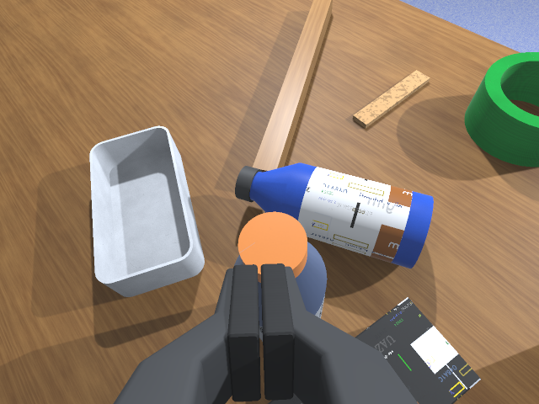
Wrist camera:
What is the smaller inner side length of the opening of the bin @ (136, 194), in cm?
7.3 centimetres

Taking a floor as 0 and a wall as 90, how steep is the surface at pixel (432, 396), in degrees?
0 degrees

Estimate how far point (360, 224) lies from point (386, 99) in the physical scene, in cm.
18.8 centimetres

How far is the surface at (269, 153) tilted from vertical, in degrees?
90 degrees

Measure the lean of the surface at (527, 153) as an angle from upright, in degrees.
0 degrees

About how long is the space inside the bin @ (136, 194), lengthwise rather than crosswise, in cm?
14.4 centimetres

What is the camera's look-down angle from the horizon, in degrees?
59 degrees

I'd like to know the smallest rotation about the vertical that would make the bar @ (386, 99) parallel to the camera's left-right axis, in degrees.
39 degrees

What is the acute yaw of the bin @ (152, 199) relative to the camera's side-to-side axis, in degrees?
73 degrees

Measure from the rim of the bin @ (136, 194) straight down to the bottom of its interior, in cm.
3.4 centimetres

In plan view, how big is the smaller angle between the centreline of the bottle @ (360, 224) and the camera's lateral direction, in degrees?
21 degrees

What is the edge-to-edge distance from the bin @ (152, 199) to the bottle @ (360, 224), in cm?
4.3 centimetres

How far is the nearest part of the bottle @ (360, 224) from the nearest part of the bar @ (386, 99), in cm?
9.4 centimetres

